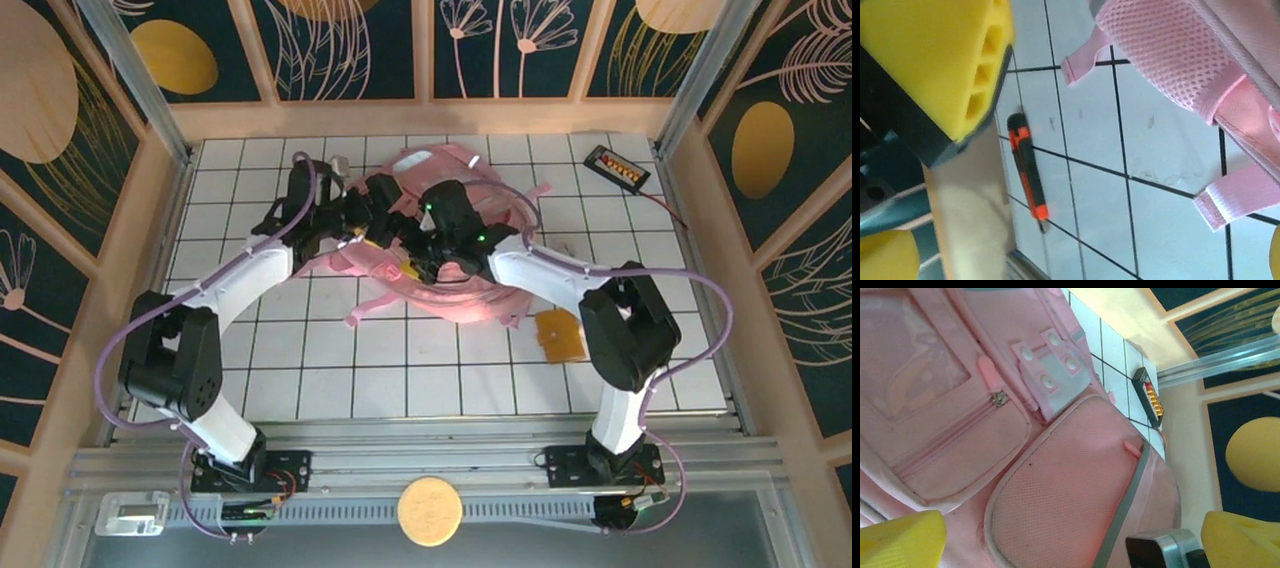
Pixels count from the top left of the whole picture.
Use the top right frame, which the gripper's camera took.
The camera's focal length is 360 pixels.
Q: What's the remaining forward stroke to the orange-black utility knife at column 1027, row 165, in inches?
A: 12.6 in
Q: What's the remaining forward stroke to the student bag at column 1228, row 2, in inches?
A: 2.6 in
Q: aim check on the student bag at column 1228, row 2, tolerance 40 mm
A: no
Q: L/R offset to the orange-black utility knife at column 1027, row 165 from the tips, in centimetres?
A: left 7.5 cm
